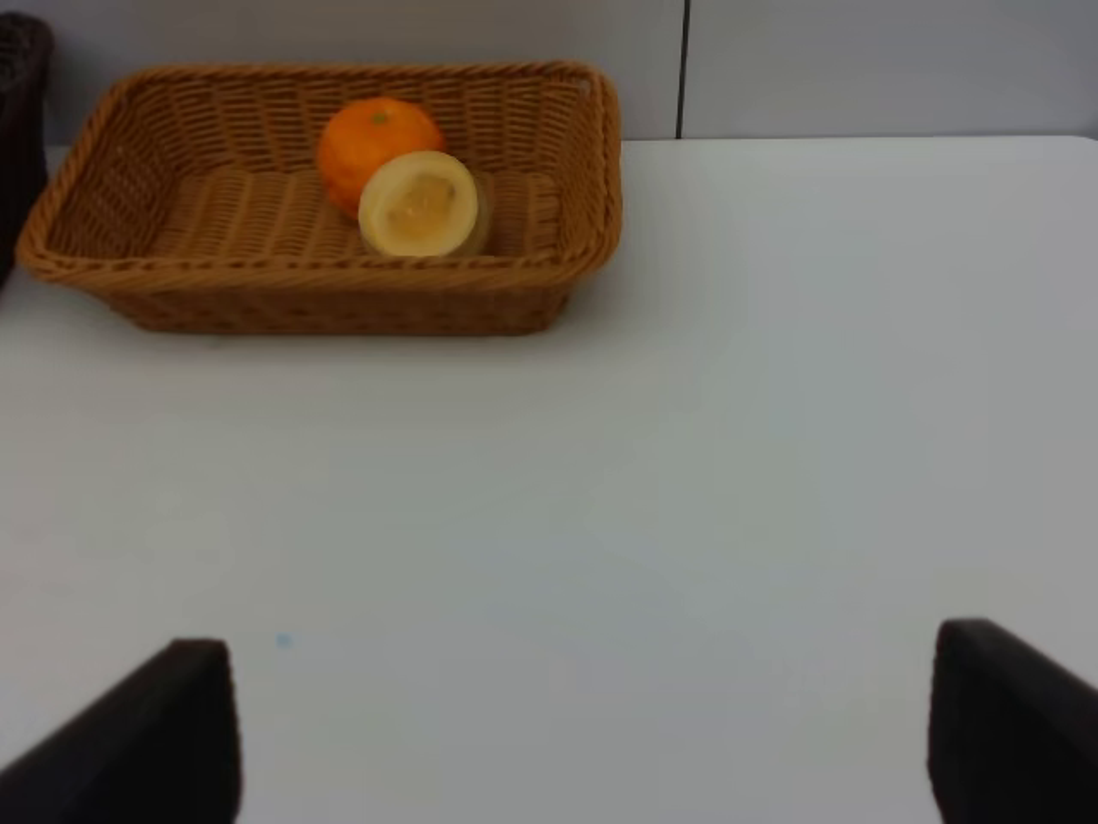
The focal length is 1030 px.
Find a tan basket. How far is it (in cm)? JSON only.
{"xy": [326, 284], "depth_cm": 47.2}
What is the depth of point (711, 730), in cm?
37.8
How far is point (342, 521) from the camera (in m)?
0.452
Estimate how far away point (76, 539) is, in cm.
45.0
